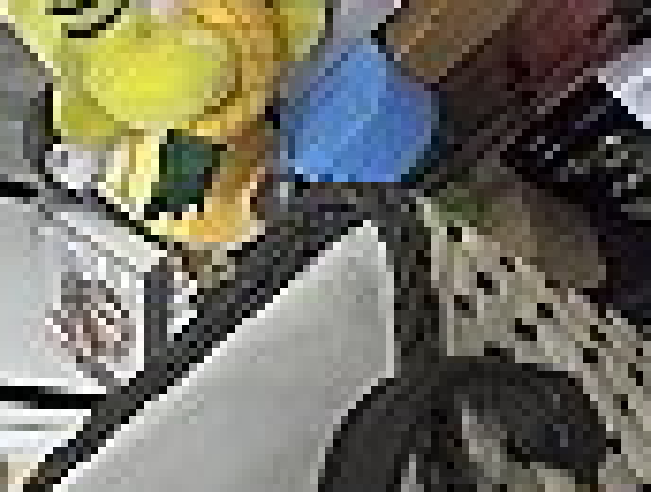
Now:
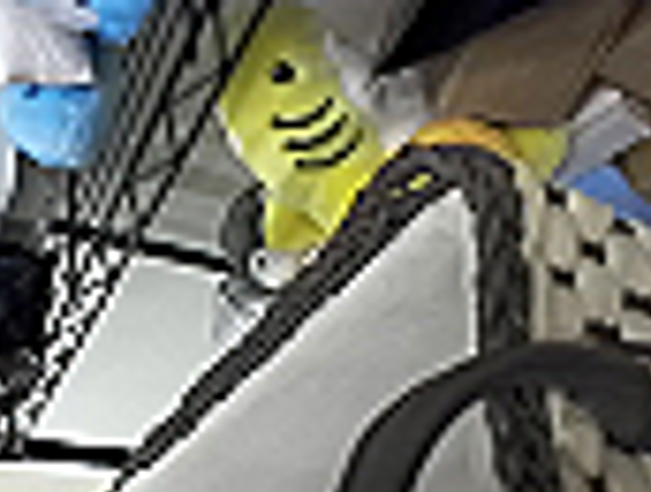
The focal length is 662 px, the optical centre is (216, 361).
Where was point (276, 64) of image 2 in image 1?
out of view
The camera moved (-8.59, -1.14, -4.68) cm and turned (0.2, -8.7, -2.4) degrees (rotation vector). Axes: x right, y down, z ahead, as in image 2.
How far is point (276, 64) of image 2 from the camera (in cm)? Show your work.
Match in image 1: out of view, so can't triangulate
Depth by eye ~ 46.4 cm
